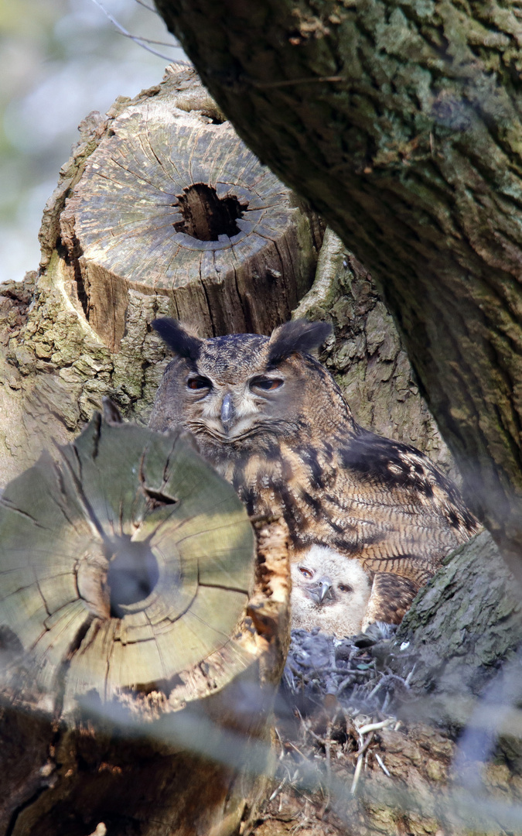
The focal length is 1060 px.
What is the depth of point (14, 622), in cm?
116.1
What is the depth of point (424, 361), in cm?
125.3
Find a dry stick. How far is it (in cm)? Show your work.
Position in the image: (359, 764)
Edges: (350, 794), (371, 731)
Apparent size = √((371 − 350)² + (794 − 731)²) = 66 px
Physical size ≈ 8.5 cm
Distance from the camera = focal length × physical size ÷ apparent size = 1060 × 8.5 ÷ 66 = 136.5 cm
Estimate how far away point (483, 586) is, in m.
1.493
